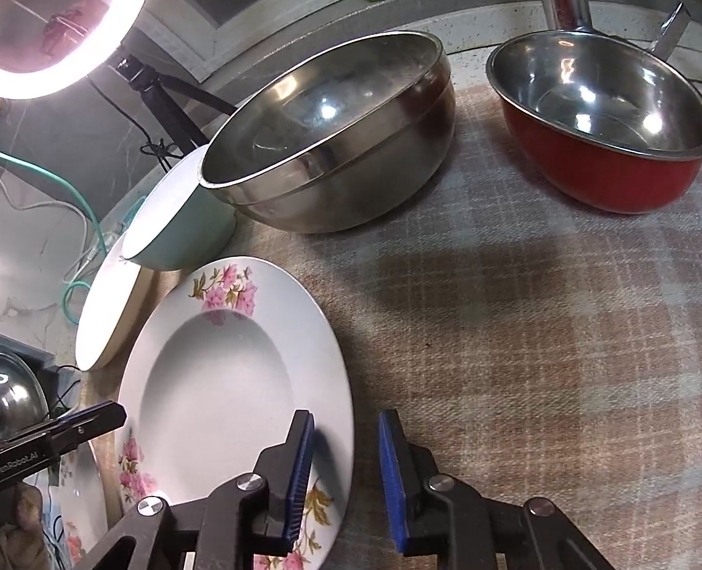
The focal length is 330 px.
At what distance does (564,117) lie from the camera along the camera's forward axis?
0.131 meters

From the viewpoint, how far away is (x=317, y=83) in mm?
197

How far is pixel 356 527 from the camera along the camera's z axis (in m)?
0.113

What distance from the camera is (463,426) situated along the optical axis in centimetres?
11.6

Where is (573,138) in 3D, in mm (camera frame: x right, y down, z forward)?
(75, -53, 87)

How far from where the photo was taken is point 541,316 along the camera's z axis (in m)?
0.120

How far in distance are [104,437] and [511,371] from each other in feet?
1.207

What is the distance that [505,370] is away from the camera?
11.7cm

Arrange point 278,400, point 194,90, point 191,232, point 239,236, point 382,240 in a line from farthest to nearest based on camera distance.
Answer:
point 194,90 > point 239,236 > point 191,232 > point 382,240 > point 278,400

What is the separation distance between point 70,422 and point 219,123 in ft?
1.282

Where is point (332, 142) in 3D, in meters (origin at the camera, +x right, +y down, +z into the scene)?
(-0.006, -0.051, 0.110)

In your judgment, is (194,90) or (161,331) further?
(194,90)

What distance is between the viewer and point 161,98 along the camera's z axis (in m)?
0.284

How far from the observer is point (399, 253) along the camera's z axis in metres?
0.163

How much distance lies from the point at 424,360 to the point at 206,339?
132 mm

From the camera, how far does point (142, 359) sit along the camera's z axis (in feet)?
0.665

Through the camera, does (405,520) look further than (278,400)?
No

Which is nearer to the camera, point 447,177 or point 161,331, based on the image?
point 447,177

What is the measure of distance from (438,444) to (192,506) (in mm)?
93

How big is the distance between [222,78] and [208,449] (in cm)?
44.5

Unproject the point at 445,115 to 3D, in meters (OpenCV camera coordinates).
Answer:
(0.041, -0.076, 0.128)

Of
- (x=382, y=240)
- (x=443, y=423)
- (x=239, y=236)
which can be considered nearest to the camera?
(x=443, y=423)

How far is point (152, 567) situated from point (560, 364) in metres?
0.144
